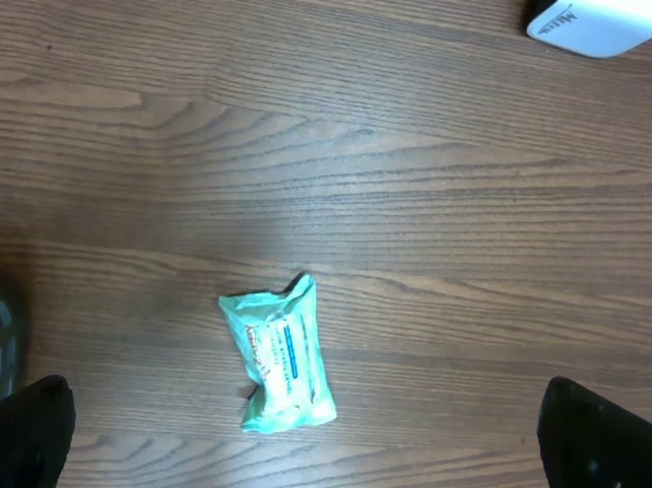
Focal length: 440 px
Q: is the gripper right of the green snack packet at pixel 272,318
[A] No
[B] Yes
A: [B] Yes
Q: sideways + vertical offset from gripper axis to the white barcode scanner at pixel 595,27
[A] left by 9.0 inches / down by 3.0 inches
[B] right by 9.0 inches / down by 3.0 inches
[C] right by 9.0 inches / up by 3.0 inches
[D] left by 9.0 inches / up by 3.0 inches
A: [C] right by 9.0 inches / up by 3.0 inches
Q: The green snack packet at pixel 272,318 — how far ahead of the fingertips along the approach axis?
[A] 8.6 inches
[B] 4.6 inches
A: [A] 8.6 inches
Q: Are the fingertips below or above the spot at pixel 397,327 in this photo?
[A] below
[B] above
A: [A] below
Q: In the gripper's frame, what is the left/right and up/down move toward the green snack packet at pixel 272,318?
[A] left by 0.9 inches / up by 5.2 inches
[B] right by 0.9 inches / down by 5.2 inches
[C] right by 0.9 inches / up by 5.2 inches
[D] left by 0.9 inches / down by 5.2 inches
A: [D] left by 0.9 inches / down by 5.2 inches
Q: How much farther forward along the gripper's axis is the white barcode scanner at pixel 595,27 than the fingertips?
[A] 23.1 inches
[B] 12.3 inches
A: [B] 12.3 inches
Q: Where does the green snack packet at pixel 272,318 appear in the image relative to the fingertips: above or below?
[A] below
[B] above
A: [B] above
